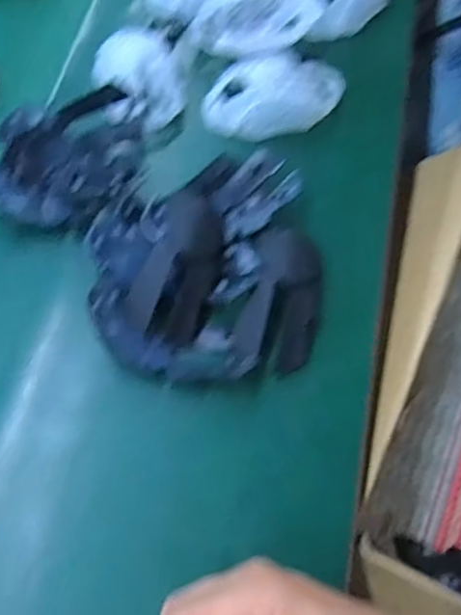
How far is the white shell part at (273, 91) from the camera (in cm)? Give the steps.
Opposite edges: (201, 112), (346, 81)
Actual span ≈ 12.7 cm
Span in pixels = √((346 − 201)² + (112 − 81)²) = 148 px
Focal length ≈ 600 px
Depth = focal length × actual span / span in pixels = 600 × 12.7 / 148 = 51.5 cm
